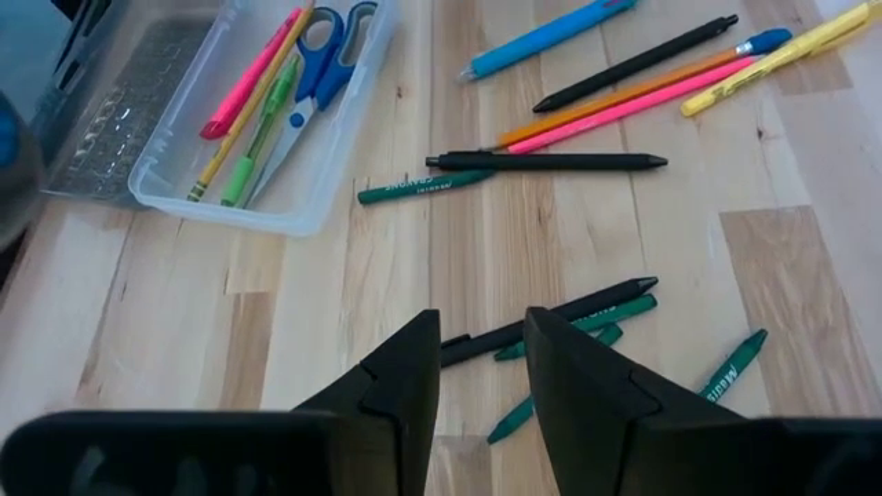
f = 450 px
- Counting pixel rows from the top of the image, which of the green marker at column 724, row 378 or the pink marker at column 589, row 123 has the higher row index?
- the green marker
- Laying a cloth over one half of the frame, right or left, which half leaves the pink marker at column 589, row 123 covered?
- right
- When pixel columns are numbered from the left, which object has the smaller column index, the green marker at column 724, row 378 or the tray already blue-handled scissors at column 332, row 57?
- the tray already blue-handled scissors
- Annotating this image, I draw a line starting at the gripper and ending at the pink marker at column 589, row 123. Does it head right or left?
- right
- Should someone who says the green marker at column 724, row 378 appears right of the gripper in the wrist camera view be corrected?
- no
- Seen from the wrist camera, should the robot steer its gripper right or left to retreat from the tray already blue-handled scissors at column 332, row 57?
- right
